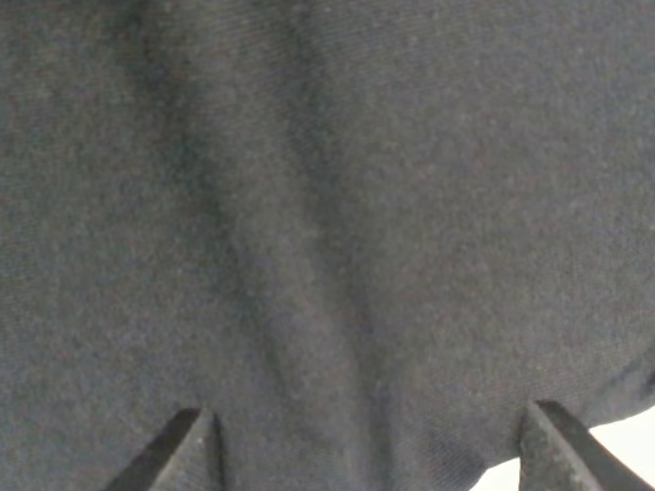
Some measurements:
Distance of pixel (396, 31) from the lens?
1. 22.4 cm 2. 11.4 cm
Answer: 2. 11.4 cm
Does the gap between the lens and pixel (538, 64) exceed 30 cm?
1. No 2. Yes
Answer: 1. No
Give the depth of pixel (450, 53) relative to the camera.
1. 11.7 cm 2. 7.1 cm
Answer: 1. 11.7 cm
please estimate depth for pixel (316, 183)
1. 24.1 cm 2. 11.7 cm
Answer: 2. 11.7 cm
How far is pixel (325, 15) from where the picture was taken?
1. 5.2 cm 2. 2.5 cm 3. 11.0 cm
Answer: 3. 11.0 cm
